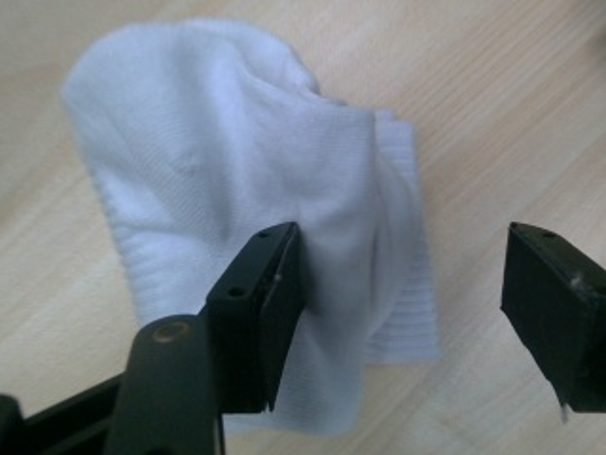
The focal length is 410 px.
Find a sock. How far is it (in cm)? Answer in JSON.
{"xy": [245, 179], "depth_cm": 9.9}
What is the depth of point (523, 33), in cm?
13.9
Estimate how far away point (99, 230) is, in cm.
12.6
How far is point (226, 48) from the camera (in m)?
0.098
